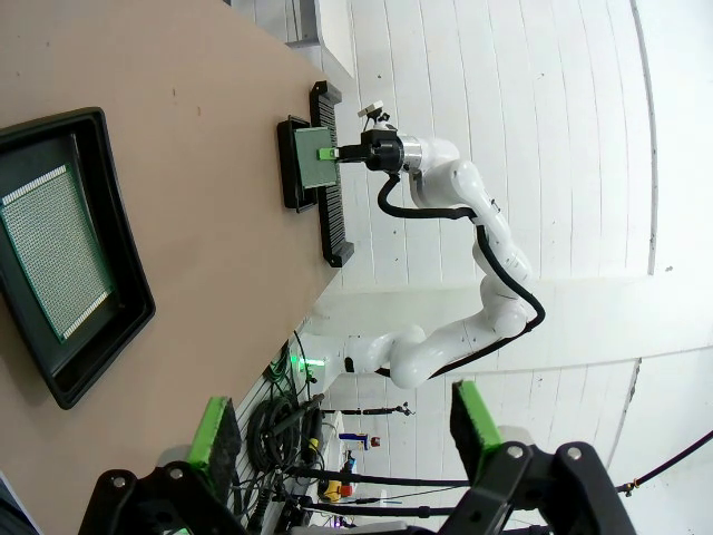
The estimated depth of the spot at pixel [433, 151] from the camera is 0.86 m.
From the lens, the spot at pixel [646, 347] is about 1.95 m away.
Of the spot at pixel [114, 350] and the spot at pixel [563, 205], nearest the camera position is the spot at pixel [114, 350].
From where the picture was taken, the spot at pixel [162, 392] is about 0.38 m away.
Straight-line distance, the spot at pixel [555, 201] to the spot at pixel [646, 347]: 1.07 m.
